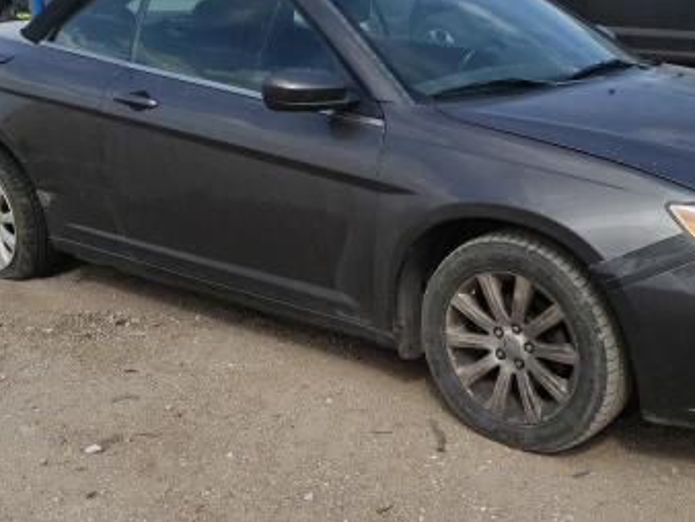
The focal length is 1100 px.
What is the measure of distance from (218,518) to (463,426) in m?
0.91

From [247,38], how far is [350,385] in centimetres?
133

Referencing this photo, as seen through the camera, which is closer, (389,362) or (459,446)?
(459,446)

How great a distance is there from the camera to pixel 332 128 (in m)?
3.74

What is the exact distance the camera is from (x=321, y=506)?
10.6 ft

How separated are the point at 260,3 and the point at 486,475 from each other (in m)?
1.91

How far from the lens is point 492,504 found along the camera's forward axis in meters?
3.18

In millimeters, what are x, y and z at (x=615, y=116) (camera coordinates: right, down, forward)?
(873, -471, 3542)

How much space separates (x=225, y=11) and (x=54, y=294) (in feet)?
5.39

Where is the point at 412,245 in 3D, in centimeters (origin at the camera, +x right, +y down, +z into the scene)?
(21, -5, 358)

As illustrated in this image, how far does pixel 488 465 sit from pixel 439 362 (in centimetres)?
40

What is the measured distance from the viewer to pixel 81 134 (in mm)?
4561

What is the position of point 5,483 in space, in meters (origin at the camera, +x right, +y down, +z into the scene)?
(-1.04, 0.68, 3.39)

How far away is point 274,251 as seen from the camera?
3961 mm

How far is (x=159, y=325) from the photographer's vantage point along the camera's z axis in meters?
4.65

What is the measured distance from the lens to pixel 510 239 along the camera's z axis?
11.0ft

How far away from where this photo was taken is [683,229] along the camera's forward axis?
3.03m

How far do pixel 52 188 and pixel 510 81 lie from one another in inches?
82.1

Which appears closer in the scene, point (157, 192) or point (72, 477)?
point (72, 477)

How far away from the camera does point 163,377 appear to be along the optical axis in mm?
4136
